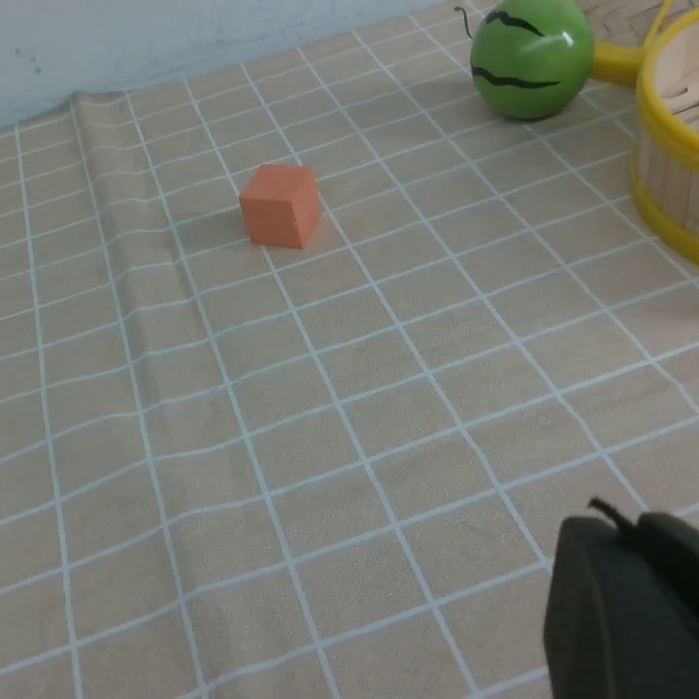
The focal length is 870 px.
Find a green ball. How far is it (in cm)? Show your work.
Position in the image: (532, 49)
Edge pixels: (471, 60), (592, 60)
Size in the image = 592 - 471 = 121 px
Actual size: about 7.3 cm
Distance from the camera = focal length * actual size / size in the image = 870 * 7.3 / 121 = 52.5 cm
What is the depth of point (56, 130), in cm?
70.4
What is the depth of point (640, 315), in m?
0.432
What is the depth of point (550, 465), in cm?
37.9
